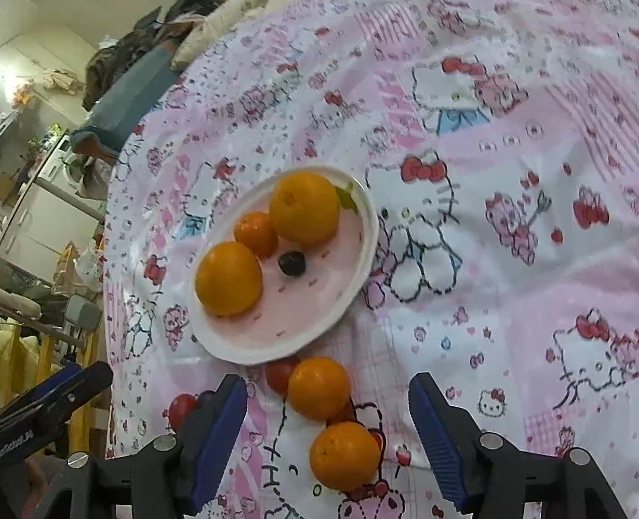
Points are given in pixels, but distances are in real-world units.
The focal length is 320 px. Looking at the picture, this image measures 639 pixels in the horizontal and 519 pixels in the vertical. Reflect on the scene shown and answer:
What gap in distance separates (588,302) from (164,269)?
0.417m

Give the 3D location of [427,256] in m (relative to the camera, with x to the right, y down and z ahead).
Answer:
(0.074, -0.003, 0.212)

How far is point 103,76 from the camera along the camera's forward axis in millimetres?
673

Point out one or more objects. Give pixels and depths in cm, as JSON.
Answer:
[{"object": "tomato", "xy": [281, 375], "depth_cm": 21.4}]

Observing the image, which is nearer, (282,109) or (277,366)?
(277,366)

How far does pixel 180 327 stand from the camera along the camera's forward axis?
31.0 centimetres

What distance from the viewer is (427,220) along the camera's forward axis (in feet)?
0.730

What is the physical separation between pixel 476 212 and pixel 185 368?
293 mm

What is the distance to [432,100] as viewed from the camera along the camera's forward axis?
28.7 cm

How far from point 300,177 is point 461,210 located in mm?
129

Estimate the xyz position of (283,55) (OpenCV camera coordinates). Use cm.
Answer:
(-6.2, -35.3, 46.8)

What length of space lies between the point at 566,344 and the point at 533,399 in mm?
39

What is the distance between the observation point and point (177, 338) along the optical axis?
1.000 feet

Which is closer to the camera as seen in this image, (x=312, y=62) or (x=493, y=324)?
(x=493, y=324)

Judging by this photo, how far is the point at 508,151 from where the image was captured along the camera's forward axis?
210mm

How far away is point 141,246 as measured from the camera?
41.0cm

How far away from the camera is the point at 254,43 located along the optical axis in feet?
1.837

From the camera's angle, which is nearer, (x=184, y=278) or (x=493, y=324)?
(x=493, y=324)
